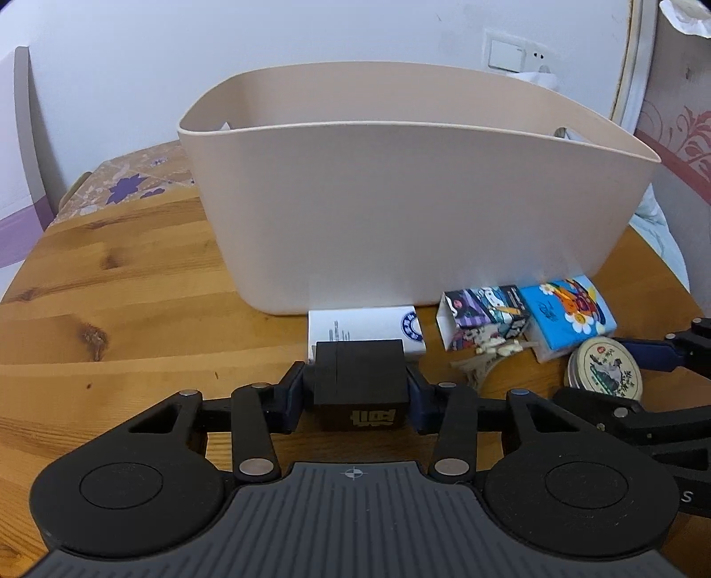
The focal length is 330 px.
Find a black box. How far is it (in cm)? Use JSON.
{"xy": [360, 378], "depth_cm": 12.7}
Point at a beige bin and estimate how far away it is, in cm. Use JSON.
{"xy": [418, 200], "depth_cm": 12.9}
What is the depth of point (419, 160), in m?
0.114
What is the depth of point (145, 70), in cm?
34.8
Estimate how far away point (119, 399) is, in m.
0.151
